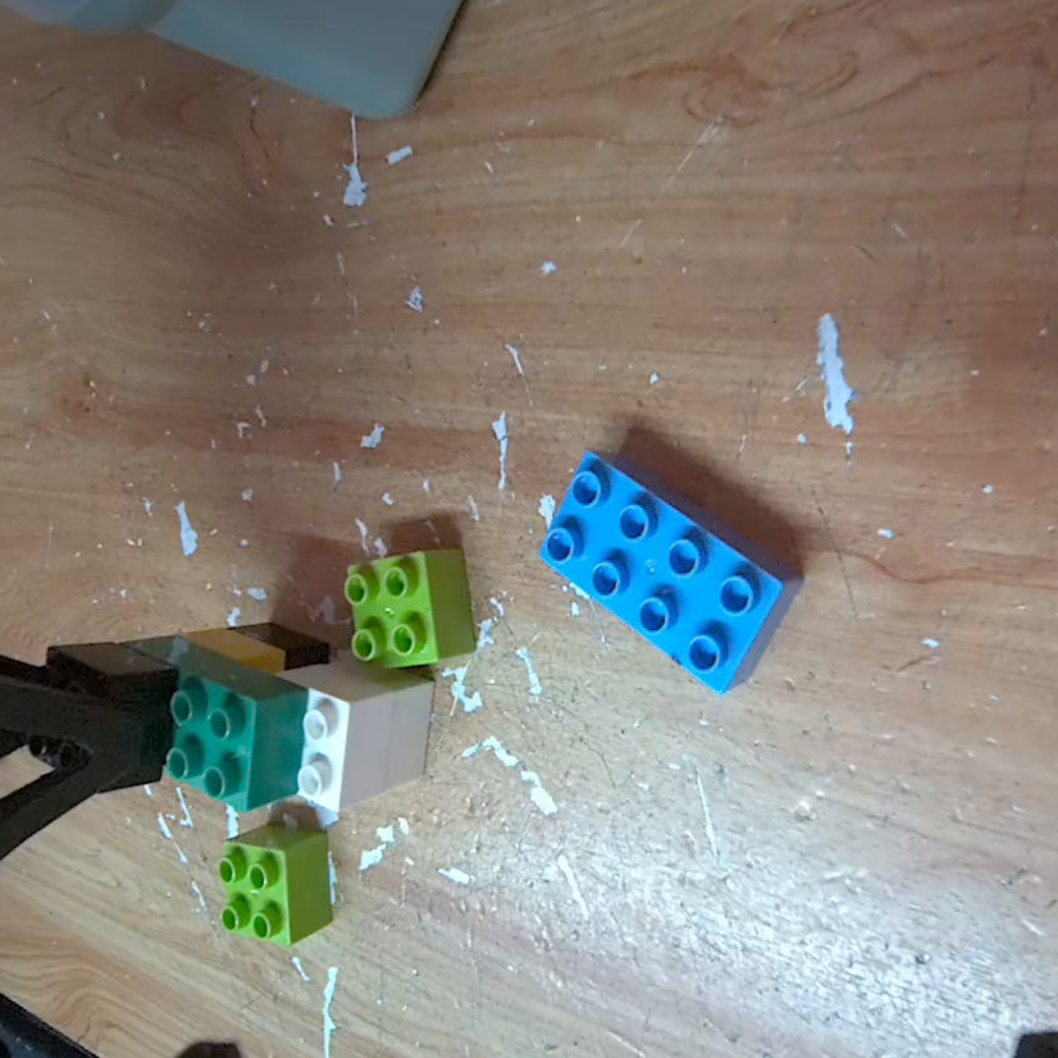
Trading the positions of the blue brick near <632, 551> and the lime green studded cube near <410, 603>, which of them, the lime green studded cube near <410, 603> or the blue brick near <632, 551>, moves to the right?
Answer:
The lime green studded cube
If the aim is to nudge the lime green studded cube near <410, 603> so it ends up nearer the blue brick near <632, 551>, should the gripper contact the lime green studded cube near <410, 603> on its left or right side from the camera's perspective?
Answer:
Left
